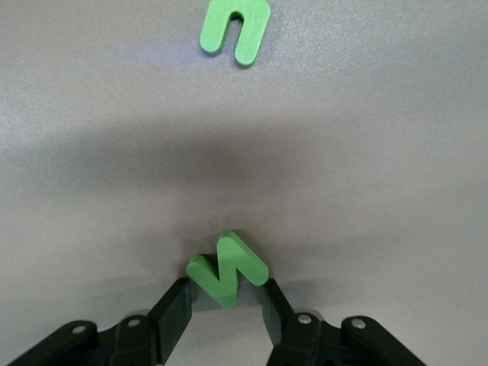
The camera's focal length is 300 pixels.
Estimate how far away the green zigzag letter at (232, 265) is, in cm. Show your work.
Real span ≈ 3.1 cm
Endpoints: (206, 292), (250, 248)
Apparent span = sqrt((250 - 206)^2 + (292 - 248)^2) = 62 px
Depth = focal length * real span / apparent span = 300 * 3.1 / 62 = 15.0 cm
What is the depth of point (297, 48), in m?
0.12
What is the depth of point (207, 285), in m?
0.14
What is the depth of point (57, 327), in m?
0.16
